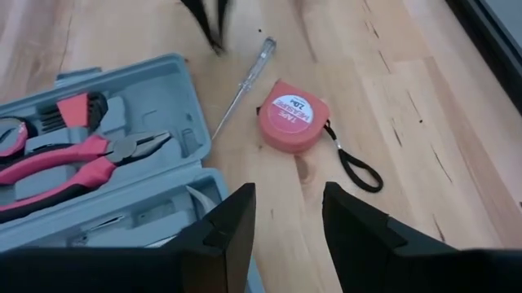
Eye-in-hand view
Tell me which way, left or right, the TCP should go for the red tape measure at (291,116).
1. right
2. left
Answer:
1. right
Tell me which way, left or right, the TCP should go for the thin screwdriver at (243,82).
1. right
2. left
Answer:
2. left
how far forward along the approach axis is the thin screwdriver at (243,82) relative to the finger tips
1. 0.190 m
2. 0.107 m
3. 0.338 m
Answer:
1. 0.190 m
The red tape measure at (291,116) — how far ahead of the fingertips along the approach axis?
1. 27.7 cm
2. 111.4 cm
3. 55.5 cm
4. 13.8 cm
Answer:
4. 13.8 cm
